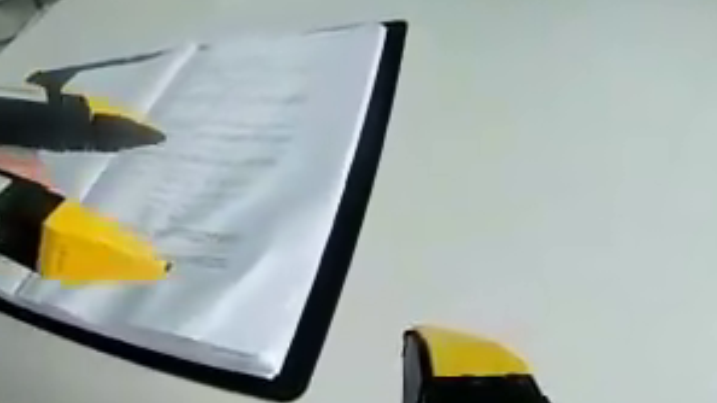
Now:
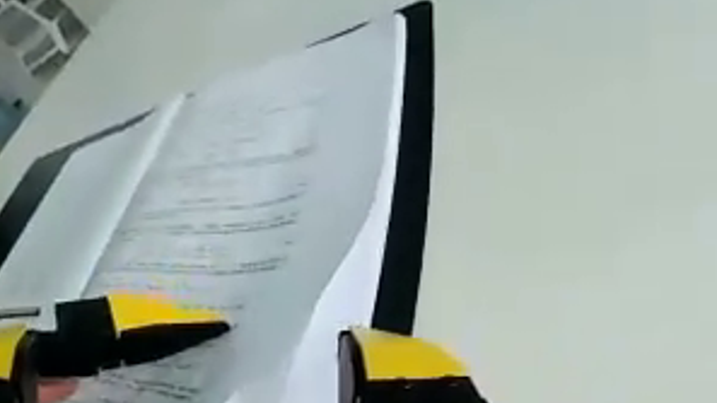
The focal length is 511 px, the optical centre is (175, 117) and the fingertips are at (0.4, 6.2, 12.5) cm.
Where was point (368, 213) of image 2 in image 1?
[335, 166]
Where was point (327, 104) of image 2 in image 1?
[319, 76]
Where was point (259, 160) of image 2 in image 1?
[262, 100]
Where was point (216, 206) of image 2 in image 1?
[226, 122]
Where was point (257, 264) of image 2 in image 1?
[257, 163]
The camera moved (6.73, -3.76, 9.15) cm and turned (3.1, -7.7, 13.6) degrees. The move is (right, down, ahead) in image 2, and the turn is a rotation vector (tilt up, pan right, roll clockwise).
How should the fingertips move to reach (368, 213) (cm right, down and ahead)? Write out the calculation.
In image 1: (335, 166)
Lens distortion: too large to triangulate
Estimated depth ≈ 19.4 cm
Right of the camera ≈ 7.8 cm
Down from the camera ≈ 3.9 cm
From the fingertips = (right, down, depth) − fingertips = (7.8, 3.9, 19.4) − (0.4, 6.2, 12.5) = (7.4, -2.3, 6.9) cm
If I closed now, would that point be between the fingertips? no
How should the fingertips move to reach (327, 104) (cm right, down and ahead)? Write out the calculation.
In image 1: (319, 76)
Lens distortion: small
Corrected for the turn = (319, 76) rotated by (-3.1, 7.7, -13.6) degrees = (384, 60)
Parallax in x = 384 − 327 = 57 px
Pixels from centre = 384 − 175 = 209 px
Depth = (focal length × move right − pixels from centre × move ahead) / parallax = (511 × 6.73 − 209 × 9.15) / 57 = (3439.03 − 1912.35) / 57 = 1526.68 / 57 = 26.8 cm
Right of the camera ≈ 8.2 cm
Down from the camera ≈ -0.7 cm
From the fingertips = (right, down, depth) − fingertips = (8.2, -0.7, 26.8) − (0.4, 6.2, 12.5) = (7.8, -6.9, 14.3) cm
If I closed now, would that point be between the fingertips? no
